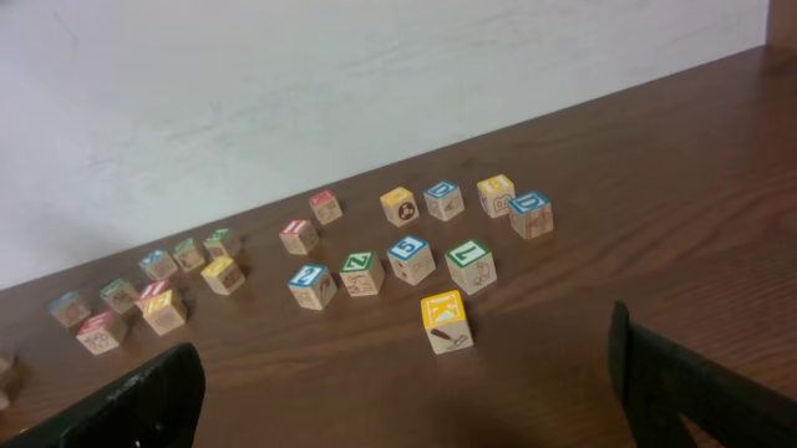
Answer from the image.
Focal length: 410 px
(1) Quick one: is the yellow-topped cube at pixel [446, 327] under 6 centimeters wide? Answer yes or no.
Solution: yes
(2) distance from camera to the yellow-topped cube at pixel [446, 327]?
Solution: It's 28.7 centimeters away.
